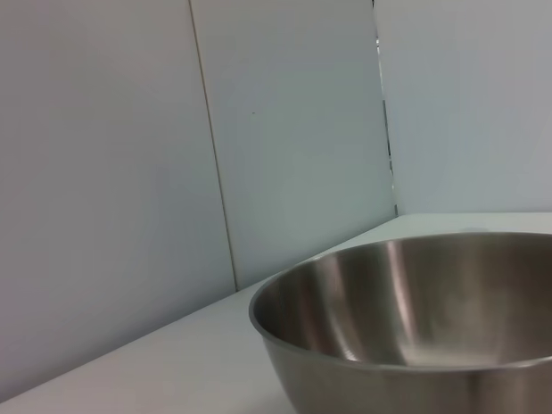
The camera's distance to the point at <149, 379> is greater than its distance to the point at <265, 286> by 4 in.
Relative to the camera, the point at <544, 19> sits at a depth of 27 in.
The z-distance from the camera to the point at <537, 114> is 29 in.
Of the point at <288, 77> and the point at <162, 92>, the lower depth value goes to the point at <162, 92>.
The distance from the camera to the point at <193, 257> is 24 in.
